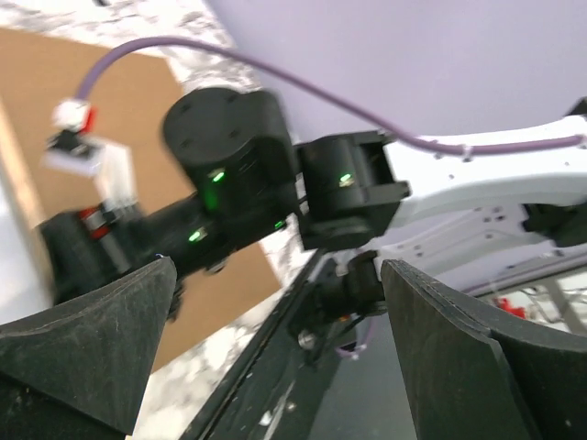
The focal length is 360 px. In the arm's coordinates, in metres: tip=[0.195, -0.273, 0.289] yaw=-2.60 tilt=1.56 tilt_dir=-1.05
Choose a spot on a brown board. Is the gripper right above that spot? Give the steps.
Brown board: at (43, 69)
Where the gripper would land: (57, 388)
Gap right in the image ≈ -0.141 m
Gap up in the image ≈ 0.312 m
Image right, in the arm's axes = (cos(yaw), sin(yaw)) = (cos(-2.60), sin(-2.60)) = (-0.857, -0.516)
Image up, in the arm's axes = (-sin(yaw), cos(yaw)) = (0.516, -0.857)
Move = gap right × image right + gap up × image up = -0.141 × (-0.857, -0.516) + 0.312 × (0.516, -0.857) = (0.282, -0.195) m
New position = tip + move = (0.195, -0.273) + (0.282, -0.195) = (0.477, -0.468) m
Distance to move = √(0.282² + (-0.195)²) = 0.343 m
Lined up (within 0.02 m)? 0.343 ≥ 0.02, so no
